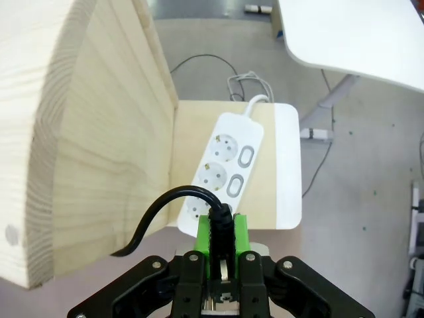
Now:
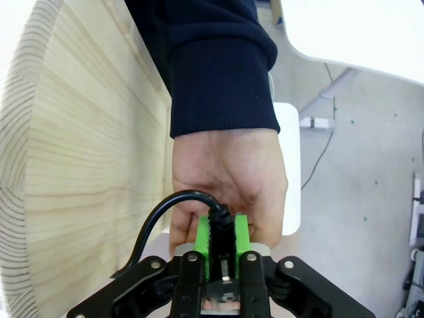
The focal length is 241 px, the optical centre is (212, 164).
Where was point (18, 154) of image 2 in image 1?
[60, 98]
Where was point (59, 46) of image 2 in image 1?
[98, 22]
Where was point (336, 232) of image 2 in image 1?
[335, 242]
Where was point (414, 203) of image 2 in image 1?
[413, 212]
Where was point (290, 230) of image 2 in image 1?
[292, 224]
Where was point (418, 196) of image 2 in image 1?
[417, 205]
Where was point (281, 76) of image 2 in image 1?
[281, 88]
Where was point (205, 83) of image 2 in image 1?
moved
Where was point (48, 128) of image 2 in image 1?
[84, 87]
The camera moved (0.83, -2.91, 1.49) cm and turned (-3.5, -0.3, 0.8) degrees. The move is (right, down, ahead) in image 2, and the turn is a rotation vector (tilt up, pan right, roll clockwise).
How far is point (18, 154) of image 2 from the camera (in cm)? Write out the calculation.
In image 1: (60, 98)
Lens distortion: too large to triangulate
Estimated depth ≈ 7.2 cm
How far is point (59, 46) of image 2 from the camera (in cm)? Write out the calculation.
In image 1: (98, 22)
Lens distortion: too large to triangulate
Estimated depth ≈ 8.9 cm
